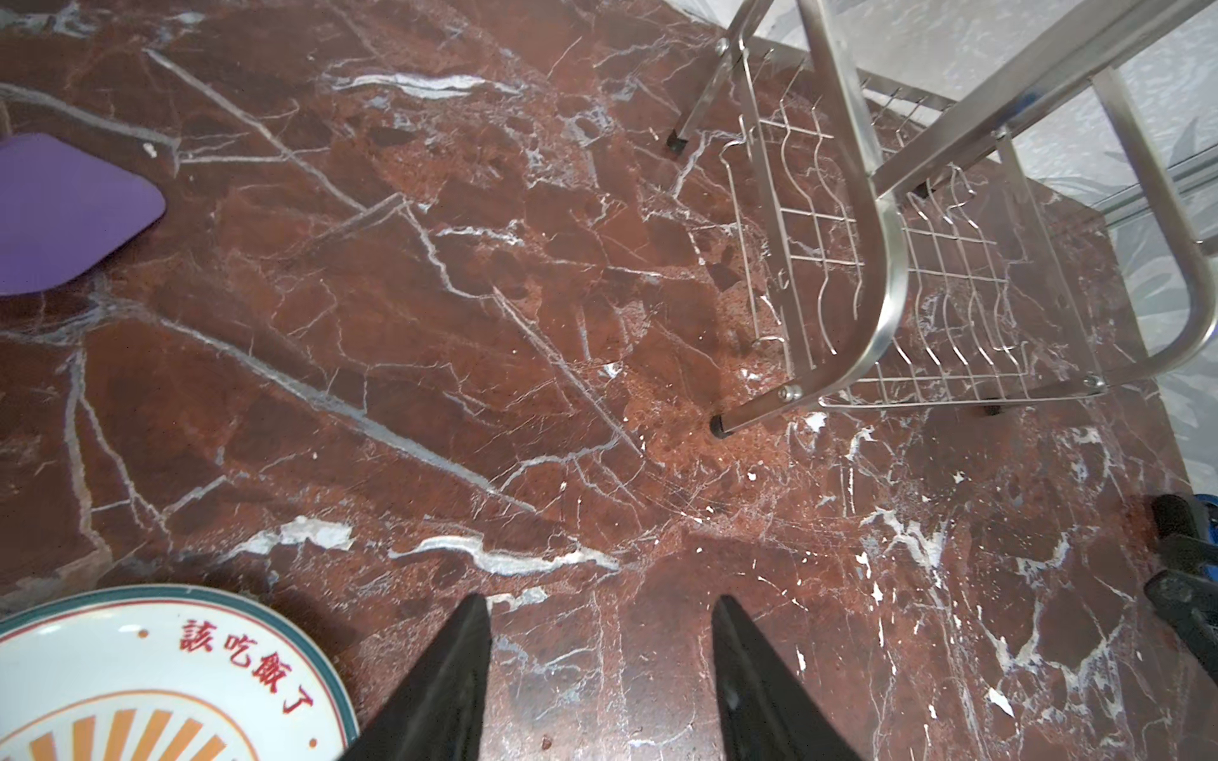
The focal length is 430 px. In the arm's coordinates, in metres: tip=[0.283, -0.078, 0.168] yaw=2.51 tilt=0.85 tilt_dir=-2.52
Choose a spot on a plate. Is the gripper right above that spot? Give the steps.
Plate: pixel (158, 672)
Going straight down, the gripper lands at: (503, 572)
Error right in the picture ≈ -0.139 m
Error up in the picture ≈ -0.031 m
Picture right, in the arm's axes = (cos(yaw), sin(yaw)) = (cos(2.51), sin(2.51)) = (-0.807, 0.590)
Picture up, in the arm's axes = (-sin(yaw), cos(yaw)) = (-0.590, -0.807)
Move = error right × picture right + error up × picture up = -0.139 × (-0.807, 0.590) + (-0.031) × (-0.590, -0.807) = (0.130, -0.057) m
Goal = tip + move = (0.283, -0.078) + (0.130, -0.057) = (0.413, -0.135) m
Distance to move = √(0.130² + (-0.057)²) = 0.142 m
Lined up (within 0.02 m)? 0.142 ≥ 0.02, so no
